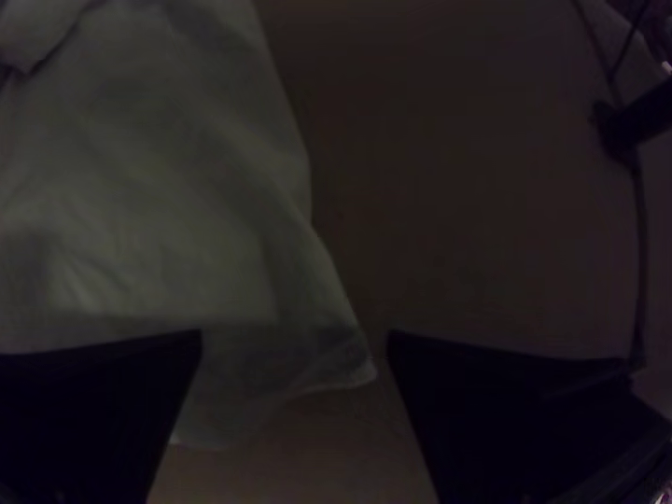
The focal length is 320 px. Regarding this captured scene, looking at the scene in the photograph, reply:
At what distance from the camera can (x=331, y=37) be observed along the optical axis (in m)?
0.155

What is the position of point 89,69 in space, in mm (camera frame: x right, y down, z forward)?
(-166, -131, 148)

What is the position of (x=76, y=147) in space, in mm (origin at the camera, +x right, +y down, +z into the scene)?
(-157, -67, 142)

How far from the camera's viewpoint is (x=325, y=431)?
136 mm

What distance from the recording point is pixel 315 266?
0.143 m

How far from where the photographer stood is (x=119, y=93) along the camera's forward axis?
14.6cm

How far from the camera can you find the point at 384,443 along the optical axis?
0.448 feet

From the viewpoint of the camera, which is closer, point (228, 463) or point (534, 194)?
point (228, 463)

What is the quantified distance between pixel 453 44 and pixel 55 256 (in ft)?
0.891

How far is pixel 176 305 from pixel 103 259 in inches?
2.05

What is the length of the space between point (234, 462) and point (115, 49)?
26.8 cm

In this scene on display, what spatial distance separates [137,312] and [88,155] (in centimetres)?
10.0

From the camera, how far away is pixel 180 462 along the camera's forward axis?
0.129 m

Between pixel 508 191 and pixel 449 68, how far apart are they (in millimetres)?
77

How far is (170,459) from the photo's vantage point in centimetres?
12.9

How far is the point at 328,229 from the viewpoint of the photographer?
145 millimetres

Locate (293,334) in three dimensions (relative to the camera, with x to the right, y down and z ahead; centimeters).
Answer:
(-1.8, 3.7, 14.0)

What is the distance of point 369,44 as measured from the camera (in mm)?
156

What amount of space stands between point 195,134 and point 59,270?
0.113 meters
